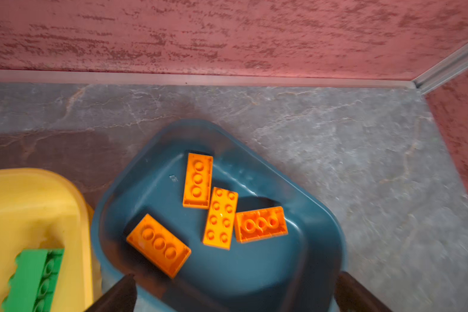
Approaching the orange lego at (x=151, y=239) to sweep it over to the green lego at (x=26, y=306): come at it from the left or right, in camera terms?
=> Right
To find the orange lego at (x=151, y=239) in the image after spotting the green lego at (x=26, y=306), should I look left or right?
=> Right
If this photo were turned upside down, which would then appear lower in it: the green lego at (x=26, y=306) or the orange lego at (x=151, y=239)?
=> The orange lego
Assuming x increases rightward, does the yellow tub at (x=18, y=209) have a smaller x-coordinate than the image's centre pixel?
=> Yes
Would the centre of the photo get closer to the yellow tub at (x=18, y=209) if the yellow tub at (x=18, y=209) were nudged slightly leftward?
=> No
